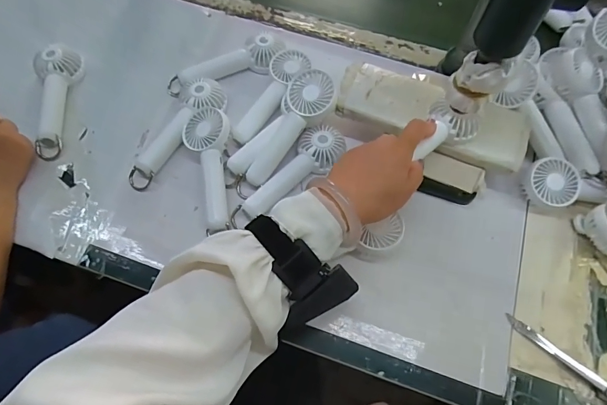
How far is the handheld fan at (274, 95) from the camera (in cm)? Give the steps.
Edge pixels: (300, 51), (232, 136)
Real size: about 14.0 cm
Apparent size = sqrt((300 - 232)^2 + (136 - 51)^2) = 109 px
Focal length: about 390 px
Distance from the camera = focal length * real size / apparent size = 390 * 14.0 / 109 = 50.1 cm
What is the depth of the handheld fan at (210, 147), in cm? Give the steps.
Edge pixels: (210, 106), (209, 233)
Real size: about 14.5 cm
Apparent size = sqrt((210 - 209)^2 + (233 - 106)^2) = 127 px
Distance from the camera = focal length * real size / apparent size = 390 * 14.5 / 127 = 44.5 cm
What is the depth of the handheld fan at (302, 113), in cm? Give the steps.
Edge pixels: (332, 81), (244, 177)
Real size: about 15.3 cm
Apparent size = sqrt((332 - 244)^2 + (177 - 81)^2) = 130 px
Distance from the camera = focal length * real size / apparent size = 390 * 15.3 / 130 = 45.9 cm
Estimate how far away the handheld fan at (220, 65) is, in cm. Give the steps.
Edge pixels: (171, 95), (283, 42)
Real size: about 16.5 cm
Apparent size = sqrt((283 - 171)^2 + (95 - 42)^2) = 124 px
Distance from the camera = focal length * real size / apparent size = 390 * 16.5 / 124 = 51.9 cm
